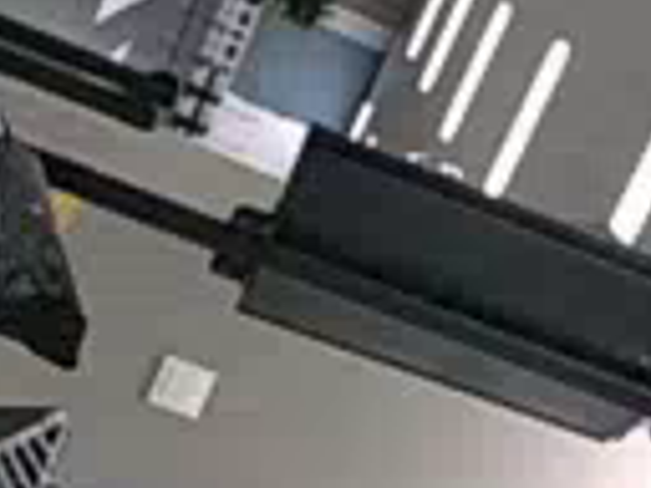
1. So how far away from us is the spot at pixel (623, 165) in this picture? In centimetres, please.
460.1 cm
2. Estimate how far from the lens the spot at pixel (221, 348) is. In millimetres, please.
2454 mm
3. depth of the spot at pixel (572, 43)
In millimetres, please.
6045 mm
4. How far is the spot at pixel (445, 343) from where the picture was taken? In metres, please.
1.713 m
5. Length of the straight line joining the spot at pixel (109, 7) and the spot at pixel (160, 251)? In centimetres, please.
422.9 cm
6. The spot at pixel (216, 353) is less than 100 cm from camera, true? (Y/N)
N
